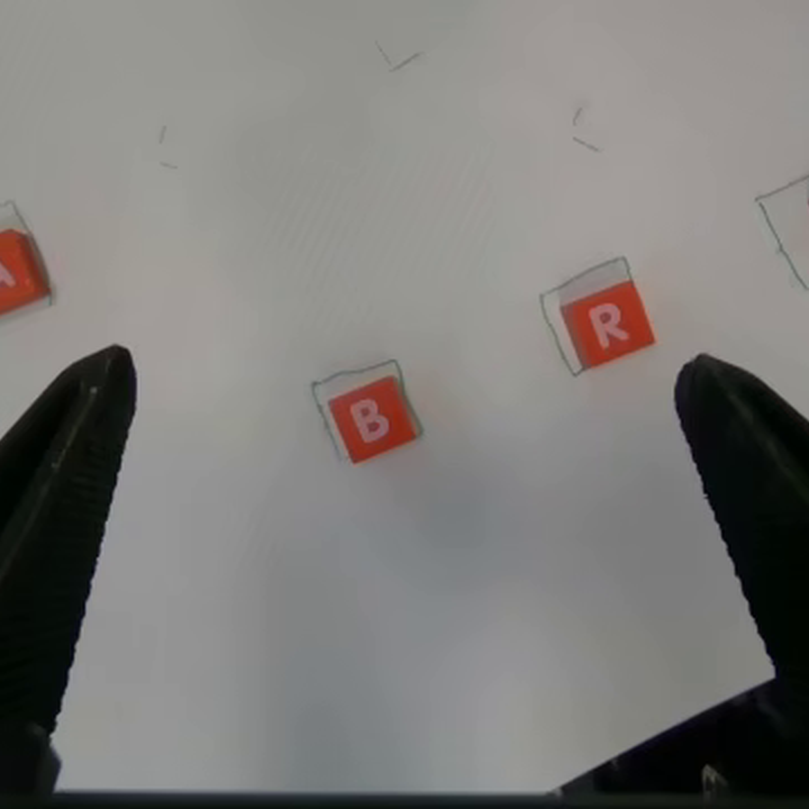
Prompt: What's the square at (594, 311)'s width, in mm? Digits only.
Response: 39

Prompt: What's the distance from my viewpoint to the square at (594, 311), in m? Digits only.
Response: 0.31

